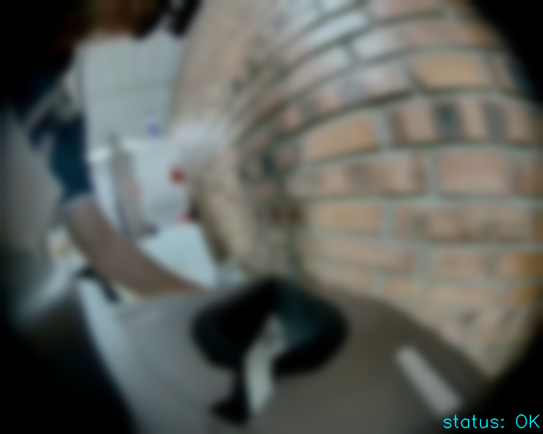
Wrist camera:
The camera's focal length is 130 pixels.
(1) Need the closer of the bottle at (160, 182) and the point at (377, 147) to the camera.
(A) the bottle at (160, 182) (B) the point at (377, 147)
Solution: (B) the point at (377, 147)
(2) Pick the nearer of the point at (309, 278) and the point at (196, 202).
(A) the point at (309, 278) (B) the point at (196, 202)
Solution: (A) the point at (309, 278)
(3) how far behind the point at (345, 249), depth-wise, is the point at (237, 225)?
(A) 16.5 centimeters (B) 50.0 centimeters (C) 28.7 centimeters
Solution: (C) 28.7 centimeters
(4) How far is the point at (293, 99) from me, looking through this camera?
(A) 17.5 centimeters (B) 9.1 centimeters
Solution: (A) 17.5 centimeters
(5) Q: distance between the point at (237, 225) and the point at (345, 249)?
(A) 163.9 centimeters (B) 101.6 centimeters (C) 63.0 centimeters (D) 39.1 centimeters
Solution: (D) 39.1 centimeters
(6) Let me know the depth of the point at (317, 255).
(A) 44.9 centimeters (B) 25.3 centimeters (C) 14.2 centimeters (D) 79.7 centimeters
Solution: (B) 25.3 centimeters
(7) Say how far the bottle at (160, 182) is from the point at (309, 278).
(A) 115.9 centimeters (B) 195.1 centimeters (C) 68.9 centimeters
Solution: (C) 68.9 centimeters
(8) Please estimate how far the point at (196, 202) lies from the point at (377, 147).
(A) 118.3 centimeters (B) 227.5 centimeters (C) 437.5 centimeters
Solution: (A) 118.3 centimeters
